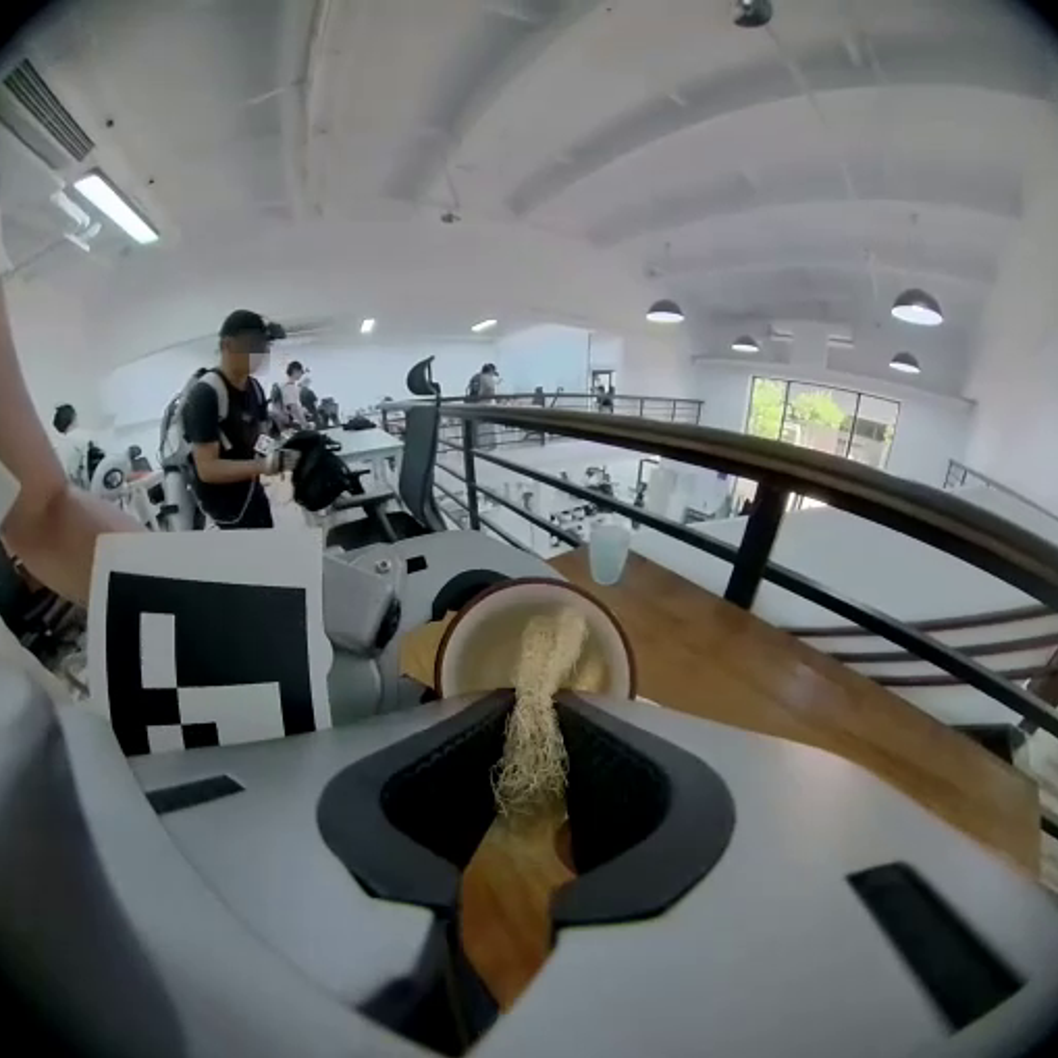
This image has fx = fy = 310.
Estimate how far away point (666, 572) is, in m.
0.64
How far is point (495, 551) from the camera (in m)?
0.16
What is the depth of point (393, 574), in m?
0.12
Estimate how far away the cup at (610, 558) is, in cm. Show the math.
Real size ~ 11.4 cm
Opposite edges: (610, 524), (610, 583)
Size in the image = 583 - 524 = 59 px
Distance = focal length * real size / size in the image = 310 * 11.4 / 59 = 59.9 cm
